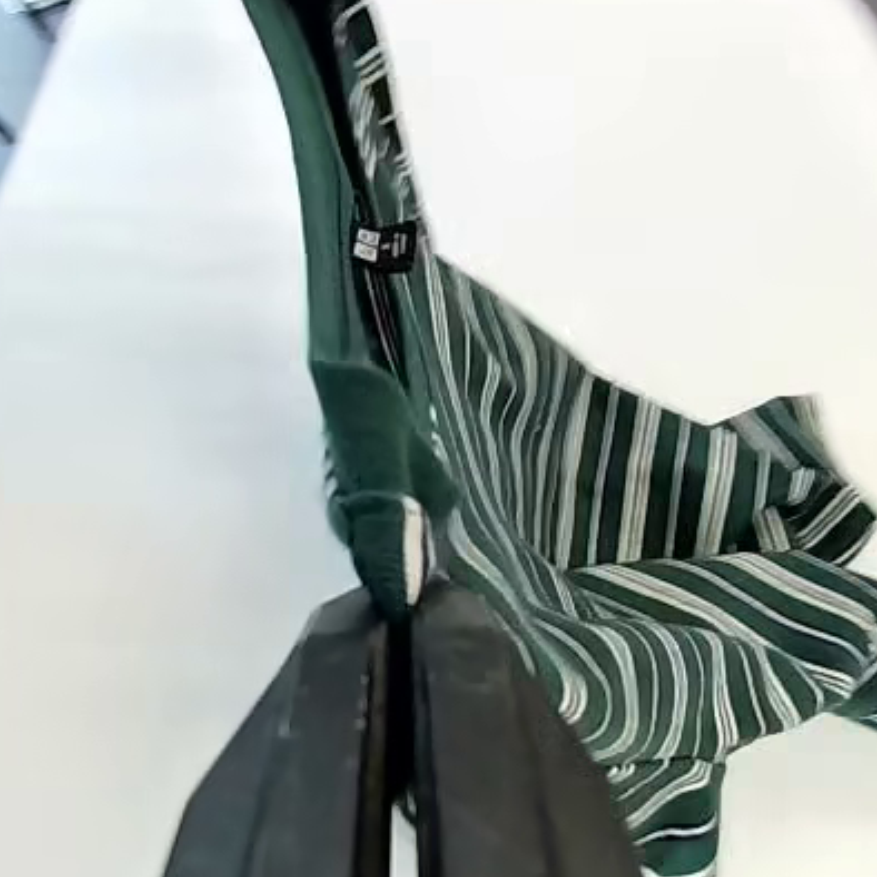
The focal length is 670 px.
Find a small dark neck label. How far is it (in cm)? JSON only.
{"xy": [390, 245], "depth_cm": 11.8}
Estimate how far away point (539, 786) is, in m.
0.060
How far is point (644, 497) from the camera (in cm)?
33.3
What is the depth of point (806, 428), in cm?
35.7
